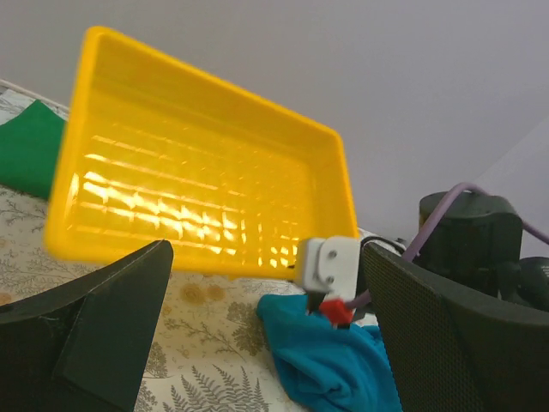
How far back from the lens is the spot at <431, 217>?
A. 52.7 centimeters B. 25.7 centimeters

B

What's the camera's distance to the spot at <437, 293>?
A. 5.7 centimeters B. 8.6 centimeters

B

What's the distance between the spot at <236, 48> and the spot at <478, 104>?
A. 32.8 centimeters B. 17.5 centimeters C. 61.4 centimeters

C

